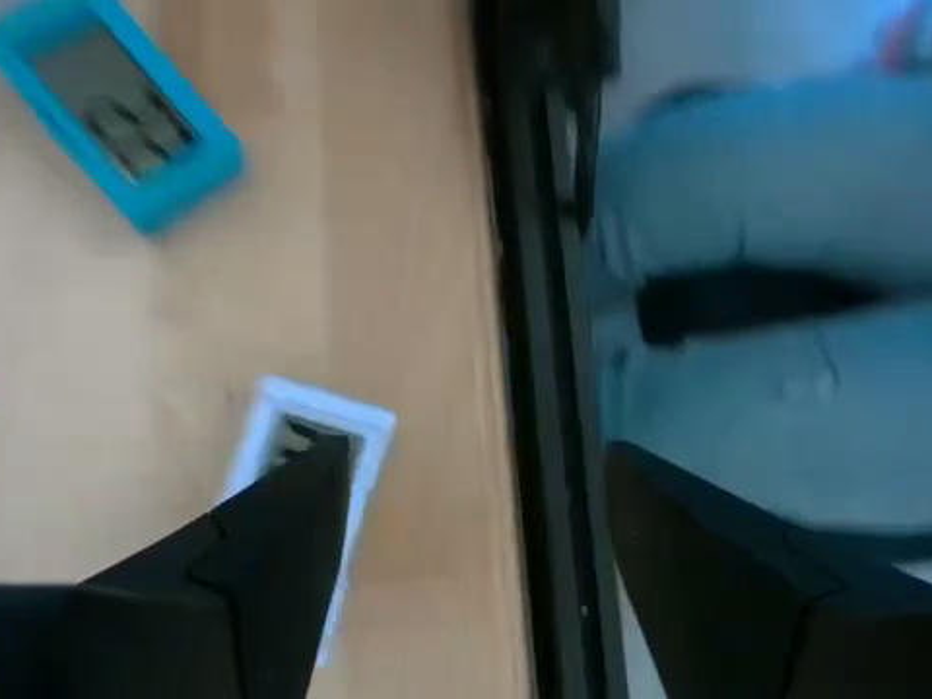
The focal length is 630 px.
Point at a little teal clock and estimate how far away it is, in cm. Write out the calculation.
Position in the image: (123, 109)
Edge pixels: (59, 143), (162, 54)
Apparent span = sqrt((162 - 59)^2 + (143 - 54)^2) = 136 px
True span: about 3.5 cm
Distance = focal length * true span / apparent span = 630 * 3.5 / 136 = 16.2 cm
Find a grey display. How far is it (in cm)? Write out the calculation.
Position in the image: (88, 68)
Edge pixels: (64, 42), (166, 162)
Apparent span = sqrt((166 - 64)^2 + (162 - 42)^2) = 157 px
True span: about 4.2 cm
Distance = focal length * true span / apparent span = 630 * 4.2 / 157 = 16.9 cm
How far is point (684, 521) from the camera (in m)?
0.079
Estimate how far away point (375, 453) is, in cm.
15.8
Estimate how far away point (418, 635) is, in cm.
16.7
